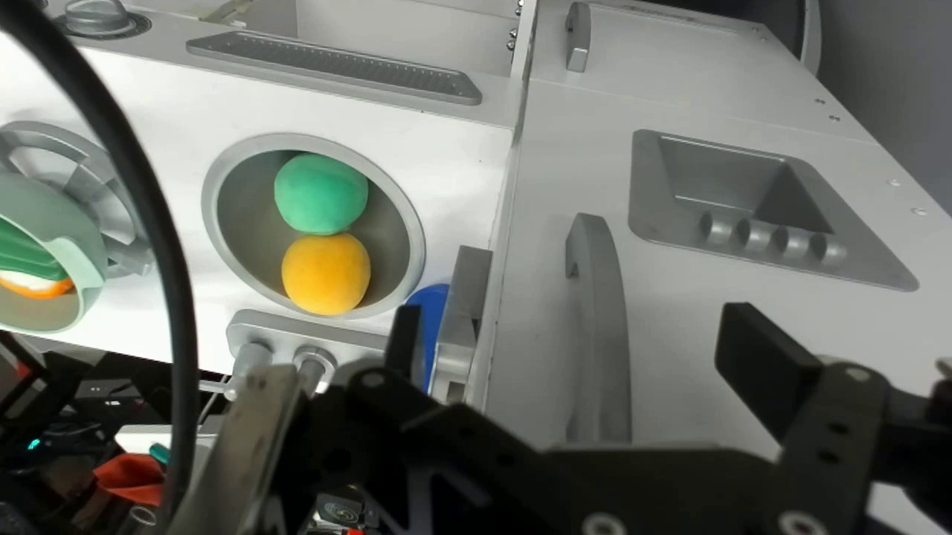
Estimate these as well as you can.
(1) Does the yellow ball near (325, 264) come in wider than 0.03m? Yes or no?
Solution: yes
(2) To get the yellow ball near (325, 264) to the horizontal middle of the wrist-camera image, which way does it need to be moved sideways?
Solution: right
